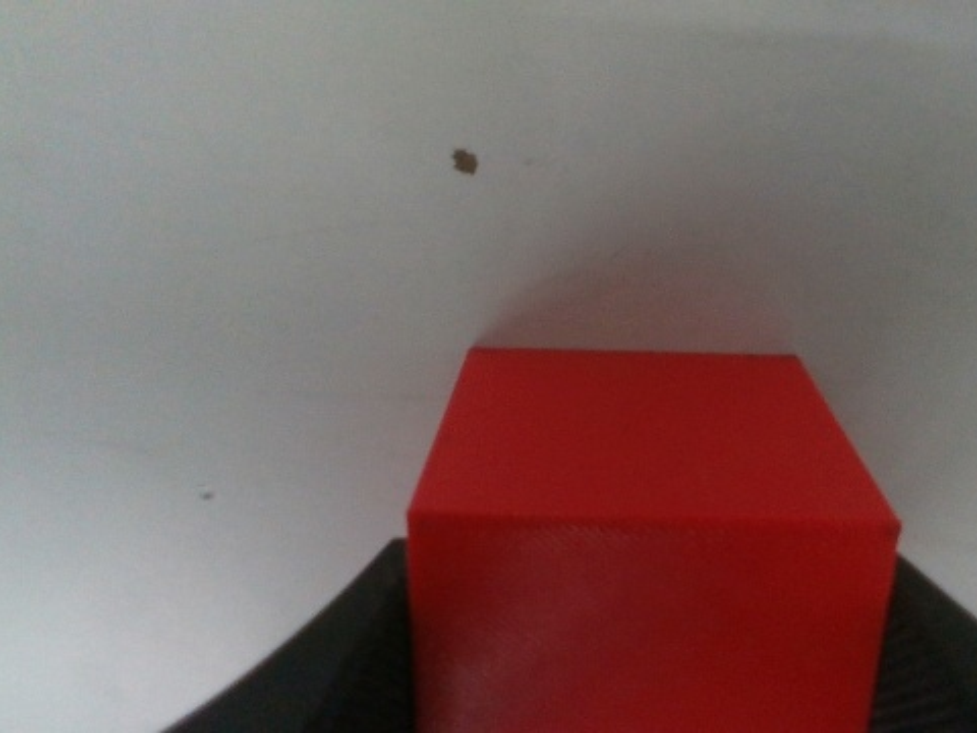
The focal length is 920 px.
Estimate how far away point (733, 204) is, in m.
0.136
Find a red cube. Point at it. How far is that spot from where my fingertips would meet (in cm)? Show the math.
Where the fingertips would meet: at (635, 609), depth ≈ 11.9 cm
Red cube: at (654, 528), depth ≈ 9.7 cm
Forward = object depth − fingertip depth = 9.7 − 11.9 = -2.2 cm
Right of the fingertips ≈ 0.1 cm
Down from the fingertips ≈ -1.4 cm
Total distance = √(forward² + right² + down²) = √((-2.2)² + 0.1² + (-1.4)²) = 2.6 cm
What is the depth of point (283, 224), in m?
0.139
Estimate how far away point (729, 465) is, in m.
0.109
